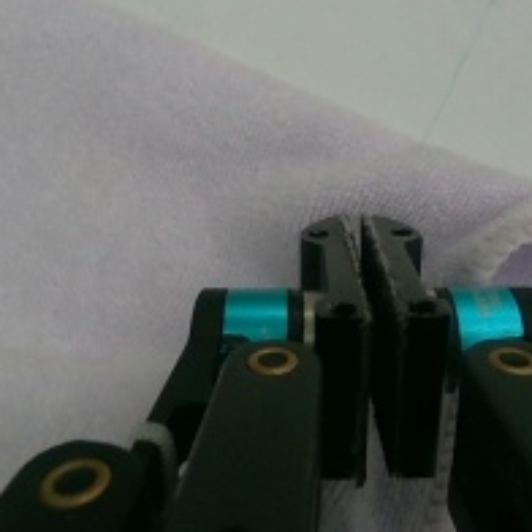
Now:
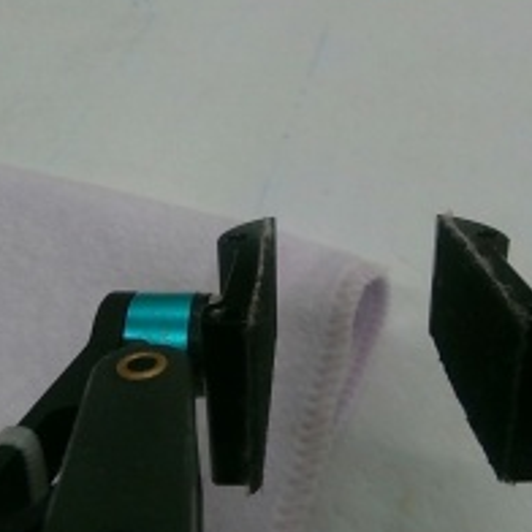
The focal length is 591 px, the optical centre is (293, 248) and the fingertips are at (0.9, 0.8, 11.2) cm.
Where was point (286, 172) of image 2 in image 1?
[489, 46]
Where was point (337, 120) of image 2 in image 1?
out of view
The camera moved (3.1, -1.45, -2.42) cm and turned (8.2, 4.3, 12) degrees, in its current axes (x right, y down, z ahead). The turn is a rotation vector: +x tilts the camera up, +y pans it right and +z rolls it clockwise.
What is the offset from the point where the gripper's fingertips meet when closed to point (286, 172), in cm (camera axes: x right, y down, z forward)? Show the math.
In image 1: (489, 46)
Lens distortion: small
With the camera's turn undone = (489, 46) rotated by (-8.2, -4.3, -12) degrees = (400, 110)
Parallax in x = 400 − 286 = 114 px
Pixels from centre = 400 − 293 = 107 px
Depth = (focal length × move right − pixels from centre × move ahead) / parallax = (591 × 3.1 − 107 × (-2.42)) / 114 = (1832.1 − (-258.94)) / 114 = 2091.04 / 114 = 18.3 cm
Right of the camera = (x − centre x) × depth / focal length = (286 − 293) × 18.3 / 591 = -0.2 cm
Down from the camera = (y − centre y) × depth / focal length = (172 − 248) × 18.3 / 591 = -2.4 cm
Offset = (right, down, depth) − fingertips = (-0.2, -2.4, 18.3) − (0.9, 0.8, 11.2) = (-1.1, -3.2, 7.1) cm
Would the fingertips close on that exact spot? no
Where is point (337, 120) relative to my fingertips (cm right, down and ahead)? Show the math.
In image 1: out of view, so can't triangulate
Depth ≈ 19.3 cm
Right of the camera = (x − centre x) × depth / focal length = (337 − 293) × 19.3 / 591 = 1.4 cm
Down from the camera = (y − centre y) × depth / focal length = (120 − 248) × 19.3 / 591 = -4.2 cm
Offset = (right, down, depth) − fingertips = (1.4, -4.2, 19.3) − (0.9, 0.8, 11.2) = (0.5, -5.0, 8.1) cm
Would the fingertips close on that exact spot? no
